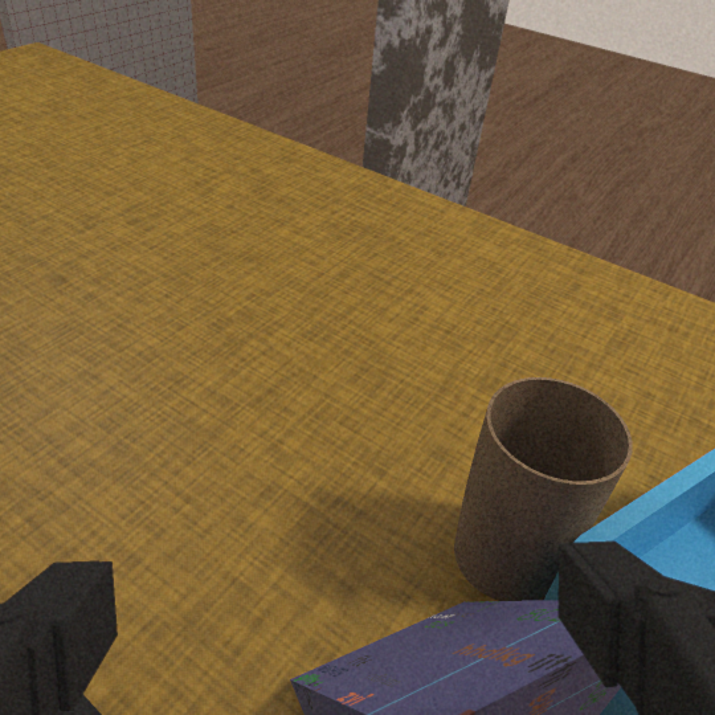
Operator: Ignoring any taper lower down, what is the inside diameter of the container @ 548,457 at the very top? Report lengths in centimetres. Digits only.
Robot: 4.7
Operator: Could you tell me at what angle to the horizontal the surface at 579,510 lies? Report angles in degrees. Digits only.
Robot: 89
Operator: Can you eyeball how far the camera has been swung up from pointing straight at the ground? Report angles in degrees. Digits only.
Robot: 49
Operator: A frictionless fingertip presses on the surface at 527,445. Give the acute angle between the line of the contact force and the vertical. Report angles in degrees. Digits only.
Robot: 88
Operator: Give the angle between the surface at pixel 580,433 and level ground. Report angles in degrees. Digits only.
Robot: 89
